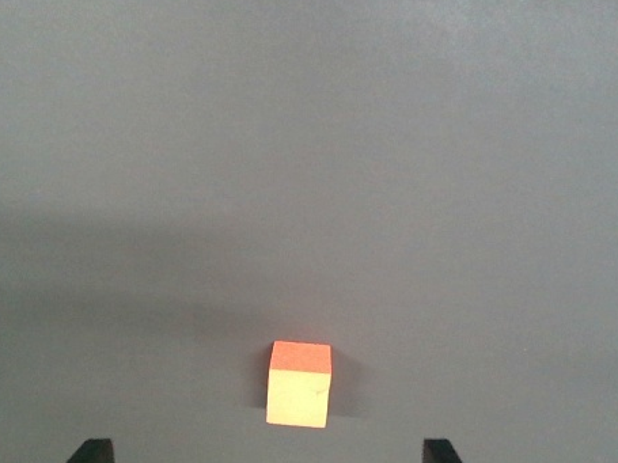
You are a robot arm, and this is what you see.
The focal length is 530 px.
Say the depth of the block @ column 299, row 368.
51.4 centimeters

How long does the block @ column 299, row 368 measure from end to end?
8.4 centimeters

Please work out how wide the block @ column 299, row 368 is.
5.8 centimeters

